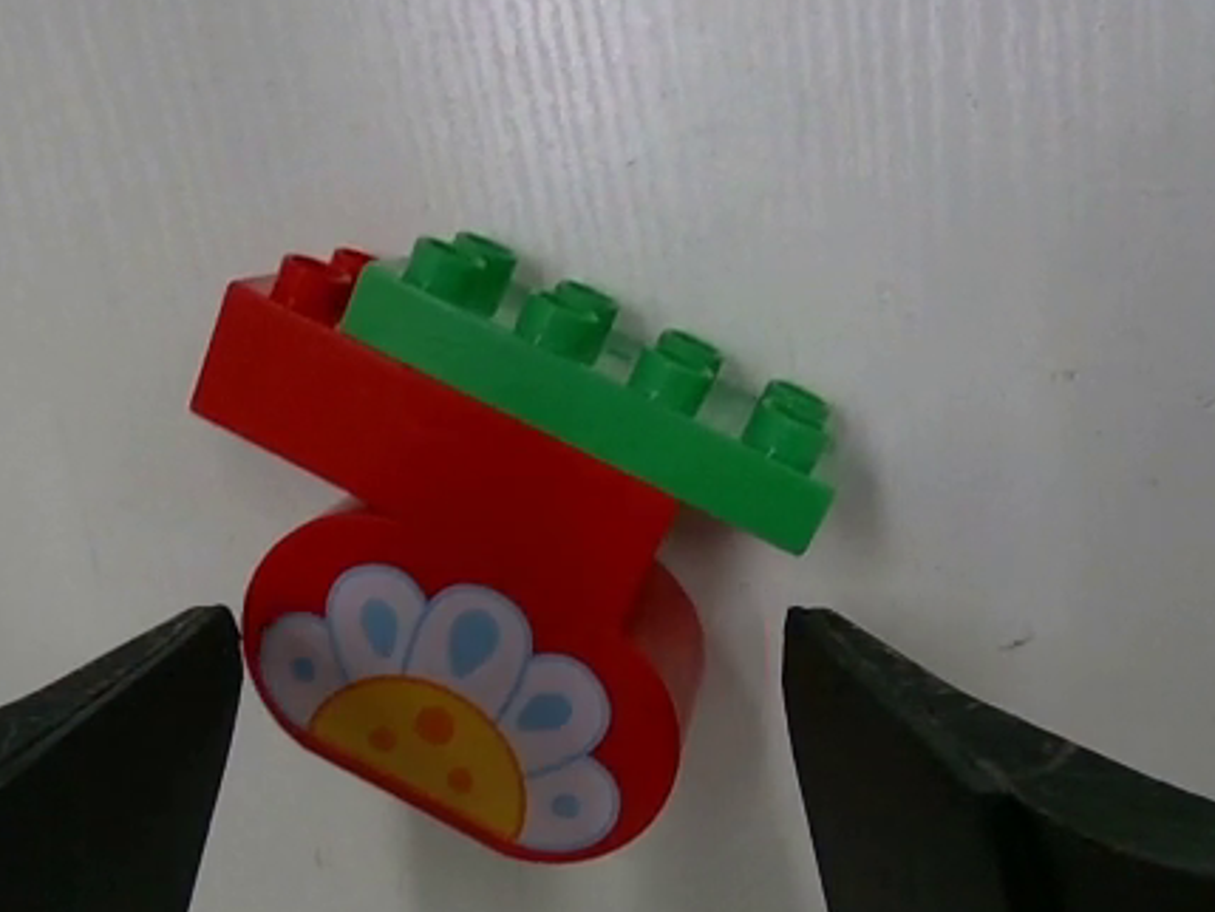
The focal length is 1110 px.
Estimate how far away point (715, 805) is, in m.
0.178
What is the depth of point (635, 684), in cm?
14.1
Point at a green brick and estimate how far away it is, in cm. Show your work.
Location: (655, 412)
Edges: (373, 266), (831, 489)
Apparent span = √((831 − 373)² + (489 − 266)²) = 509 px
Real span ≈ 6.1 cm
Distance = focal length × real span / apparent span = 1110 × 6.1 / 509 = 13.3 cm
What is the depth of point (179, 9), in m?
0.164
